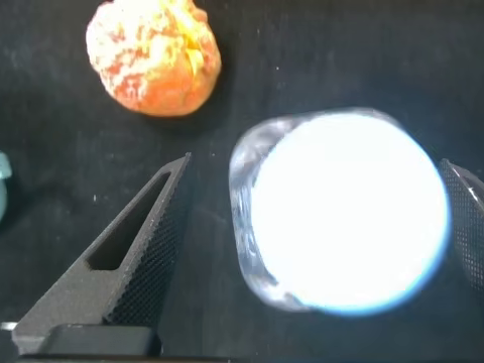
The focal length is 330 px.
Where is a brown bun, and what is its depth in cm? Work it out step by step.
Location: (153, 55)
Edges: (89, 58), (220, 58)
Span in the image = 220 - 89 = 131 px
True span: about 7.5 cm
Distance = focal length * true span / span in the image = 330 * 7.5 / 131 = 18.9 cm
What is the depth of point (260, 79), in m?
0.23
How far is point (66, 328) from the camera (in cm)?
6.3
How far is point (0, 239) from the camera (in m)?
0.23
